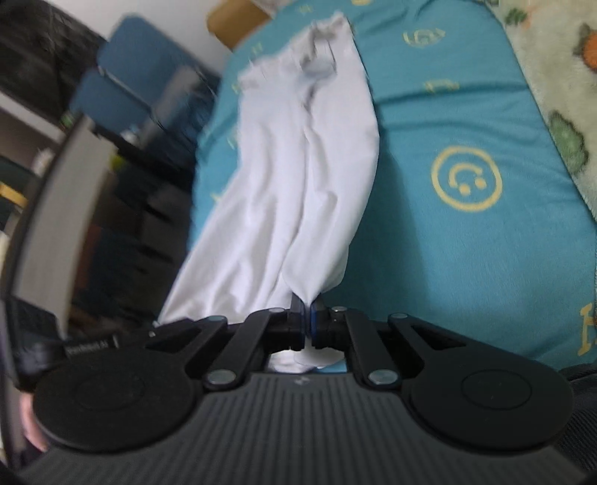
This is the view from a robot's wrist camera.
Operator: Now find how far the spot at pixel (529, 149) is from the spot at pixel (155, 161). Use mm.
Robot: Roughly 1062 millimeters in a straight line.
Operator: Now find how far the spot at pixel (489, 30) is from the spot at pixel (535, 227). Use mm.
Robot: Roughly 356 millimeters in a straight line.
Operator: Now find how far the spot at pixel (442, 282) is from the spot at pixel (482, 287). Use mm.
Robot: Roughly 40 millimeters in a straight line.
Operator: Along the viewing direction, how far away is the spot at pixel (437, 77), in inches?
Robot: Close to 12.9 inches.
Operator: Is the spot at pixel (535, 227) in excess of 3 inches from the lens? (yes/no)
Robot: yes
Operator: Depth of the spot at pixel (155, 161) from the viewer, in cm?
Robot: About 90.1 centimeters.
